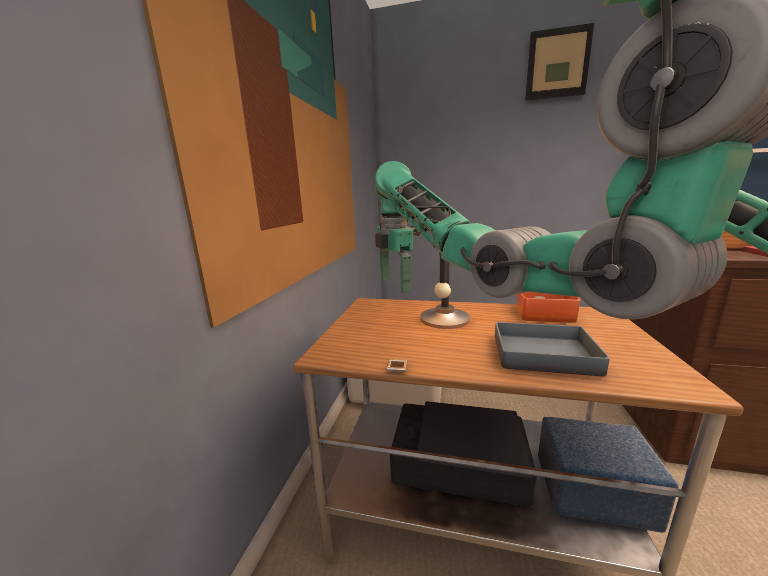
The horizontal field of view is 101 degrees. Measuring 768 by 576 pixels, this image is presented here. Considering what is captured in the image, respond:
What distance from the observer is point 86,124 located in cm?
62.6

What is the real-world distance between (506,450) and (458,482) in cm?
20.3

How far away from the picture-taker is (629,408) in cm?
187.7

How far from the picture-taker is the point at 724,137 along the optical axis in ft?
0.82

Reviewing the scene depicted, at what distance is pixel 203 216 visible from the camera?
2.960 feet

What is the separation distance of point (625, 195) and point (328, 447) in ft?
5.91

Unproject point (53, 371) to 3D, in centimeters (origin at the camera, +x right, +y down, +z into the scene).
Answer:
(-61.2, 15.5, 58.6)

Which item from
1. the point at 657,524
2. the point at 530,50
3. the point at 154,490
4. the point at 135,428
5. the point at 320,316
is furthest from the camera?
the point at 530,50

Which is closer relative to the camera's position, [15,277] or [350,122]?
[15,277]

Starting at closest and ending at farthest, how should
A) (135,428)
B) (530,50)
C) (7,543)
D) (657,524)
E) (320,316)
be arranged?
(7,543) → (135,428) → (657,524) → (320,316) → (530,50)

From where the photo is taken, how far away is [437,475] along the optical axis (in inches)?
44.20

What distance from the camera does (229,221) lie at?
100.5 cm

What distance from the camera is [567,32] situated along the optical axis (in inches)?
86.49

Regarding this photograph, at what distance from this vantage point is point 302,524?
132.8 centimetres

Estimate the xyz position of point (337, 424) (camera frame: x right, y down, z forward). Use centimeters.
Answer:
(-28.0, 82.1, 190.2)

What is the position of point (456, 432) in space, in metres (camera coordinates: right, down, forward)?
(0.278, 0.554, 1.213)

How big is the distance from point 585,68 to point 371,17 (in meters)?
1.64

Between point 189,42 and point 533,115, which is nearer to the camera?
point 189,42

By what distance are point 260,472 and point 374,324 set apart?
728mm

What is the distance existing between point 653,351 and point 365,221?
196.9 cm

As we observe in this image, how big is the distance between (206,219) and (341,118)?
4.336ft

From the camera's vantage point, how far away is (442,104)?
2.54 metres

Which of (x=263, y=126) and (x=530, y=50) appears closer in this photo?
(x=263, y=126)
